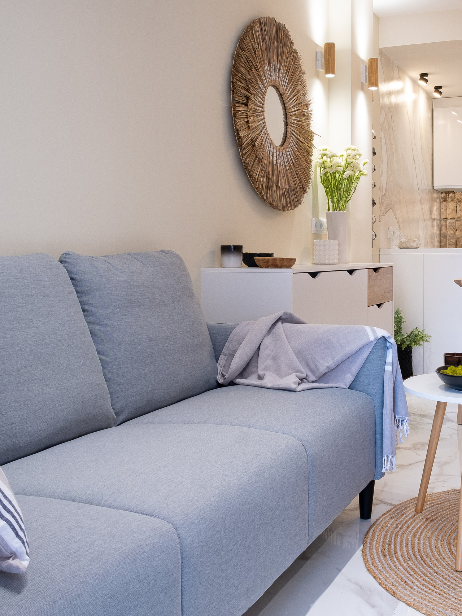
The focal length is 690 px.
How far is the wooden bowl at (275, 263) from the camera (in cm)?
286.2
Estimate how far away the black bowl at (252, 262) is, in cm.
302.6
